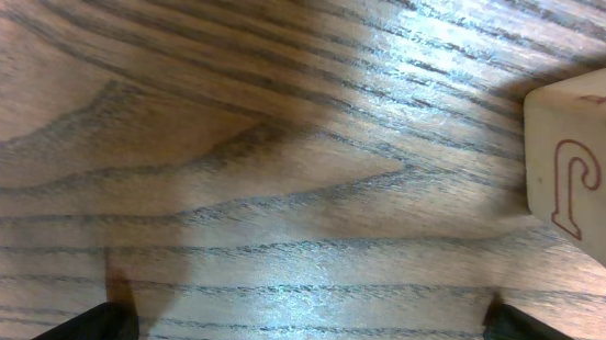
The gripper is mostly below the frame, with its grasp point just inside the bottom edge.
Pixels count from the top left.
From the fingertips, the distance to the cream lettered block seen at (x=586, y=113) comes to 77 millimetres.
